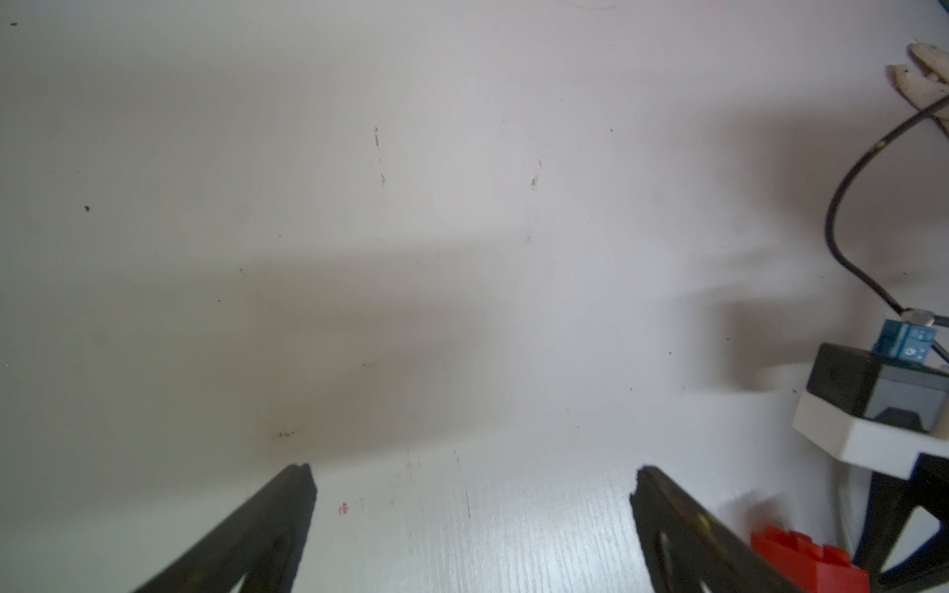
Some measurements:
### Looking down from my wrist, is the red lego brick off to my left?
no

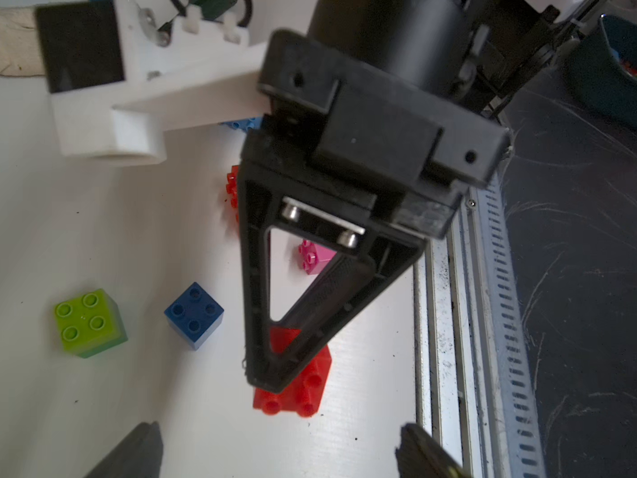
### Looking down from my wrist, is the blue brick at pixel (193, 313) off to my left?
yes

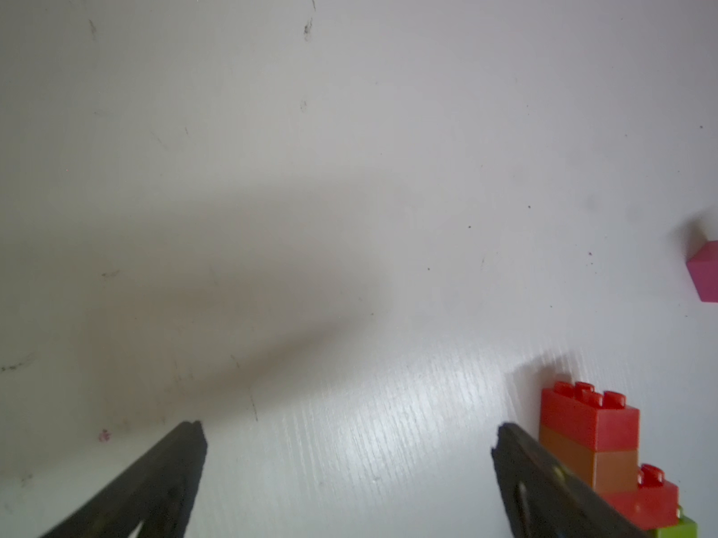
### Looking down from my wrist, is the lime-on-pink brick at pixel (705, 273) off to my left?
no

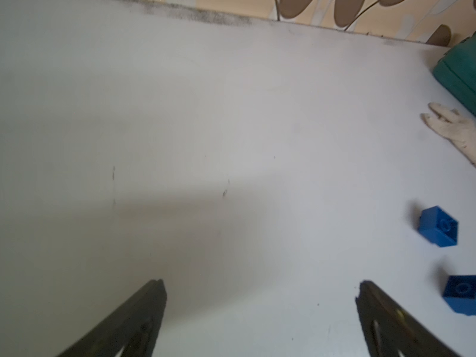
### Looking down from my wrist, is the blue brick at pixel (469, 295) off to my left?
no

